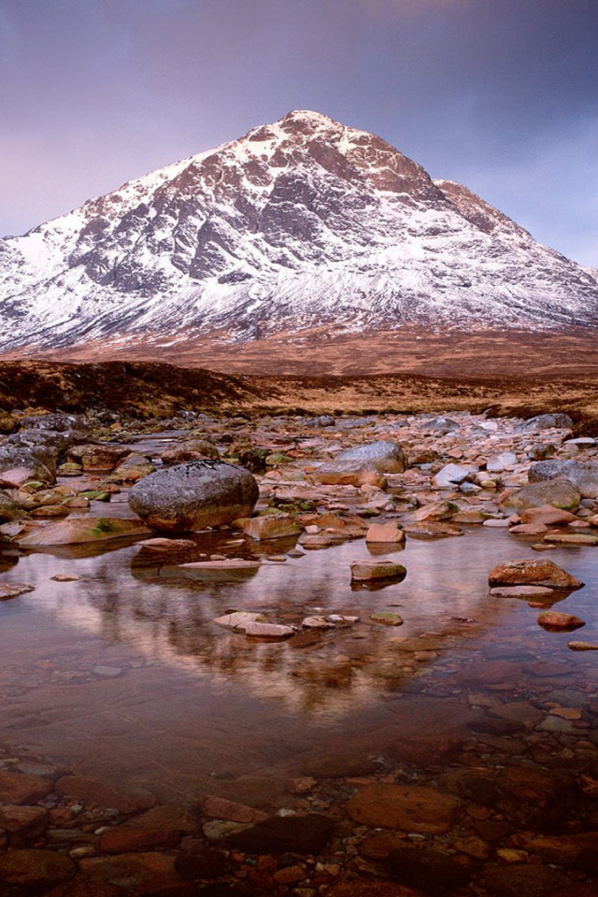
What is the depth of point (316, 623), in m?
6.281
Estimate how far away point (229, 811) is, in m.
3.367
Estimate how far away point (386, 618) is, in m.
6.410
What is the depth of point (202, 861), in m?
2.980
